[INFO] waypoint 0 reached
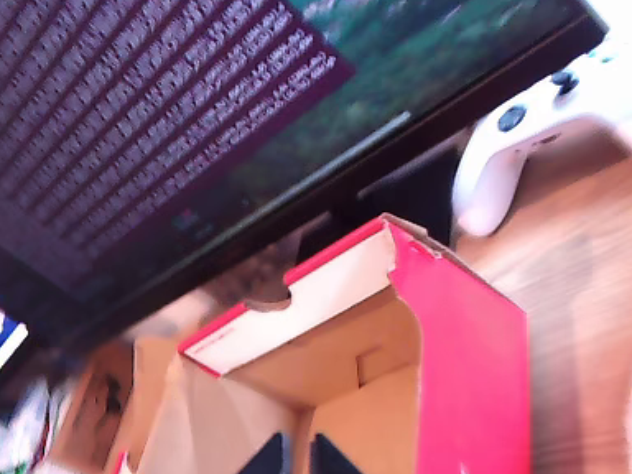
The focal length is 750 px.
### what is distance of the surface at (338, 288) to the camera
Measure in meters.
0.415

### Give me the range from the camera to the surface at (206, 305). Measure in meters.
0.782

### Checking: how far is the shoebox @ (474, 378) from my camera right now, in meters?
0.353

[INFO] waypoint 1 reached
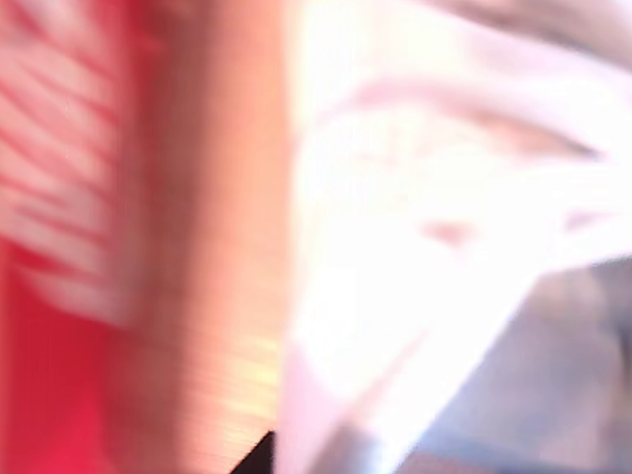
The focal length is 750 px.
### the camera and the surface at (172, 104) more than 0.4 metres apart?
No.

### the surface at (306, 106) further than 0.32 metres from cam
No.

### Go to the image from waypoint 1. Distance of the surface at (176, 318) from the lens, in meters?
0.219

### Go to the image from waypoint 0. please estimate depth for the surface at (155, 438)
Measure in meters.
0.464

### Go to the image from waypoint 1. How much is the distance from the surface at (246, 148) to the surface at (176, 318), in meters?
0.054

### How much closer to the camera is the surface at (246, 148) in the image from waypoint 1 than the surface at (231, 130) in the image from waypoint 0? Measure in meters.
0.223

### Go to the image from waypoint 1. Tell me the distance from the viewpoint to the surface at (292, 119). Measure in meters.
0.204

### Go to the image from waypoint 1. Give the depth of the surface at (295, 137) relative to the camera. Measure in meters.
0.205

